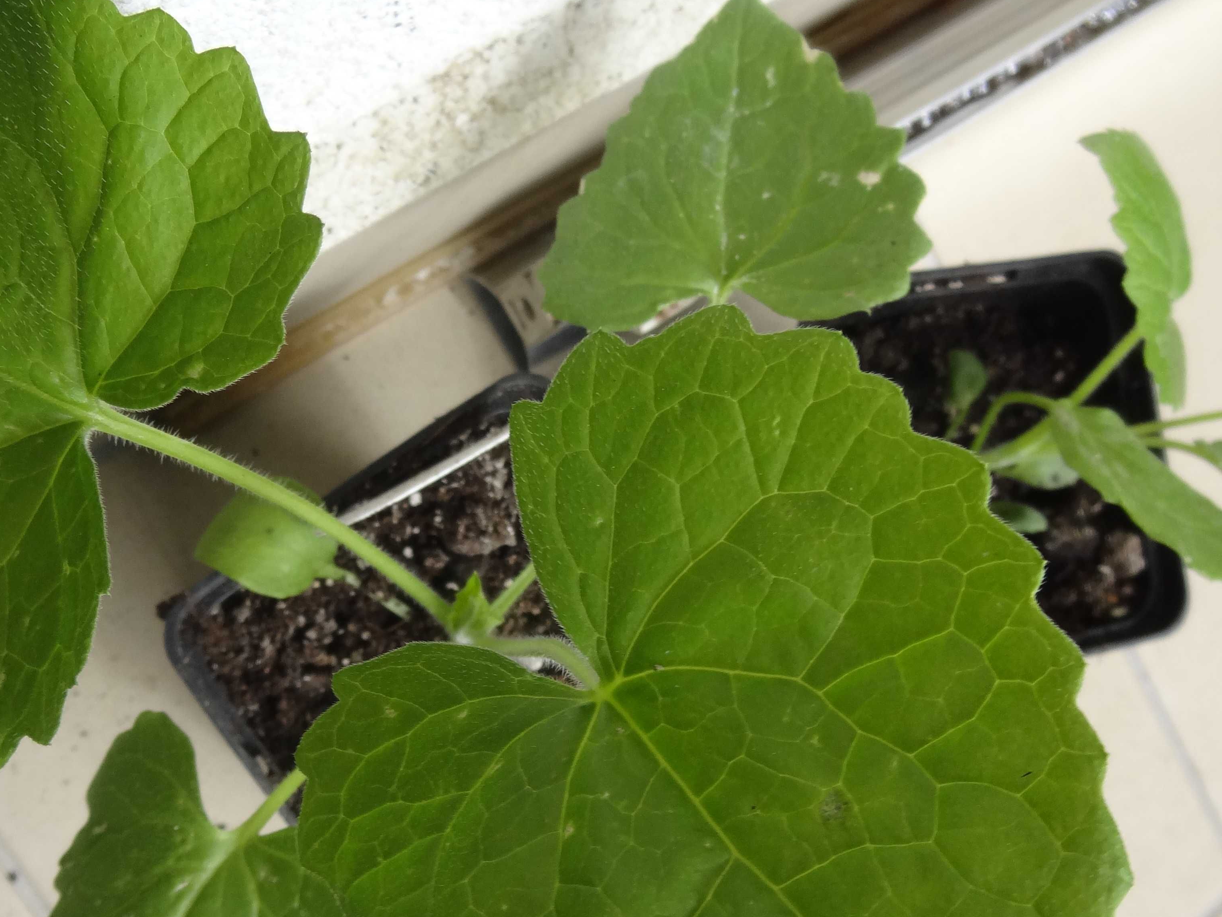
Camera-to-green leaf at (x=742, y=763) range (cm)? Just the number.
24.9

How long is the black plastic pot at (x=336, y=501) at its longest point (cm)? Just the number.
10.2

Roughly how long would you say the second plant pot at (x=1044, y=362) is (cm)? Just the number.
10.4

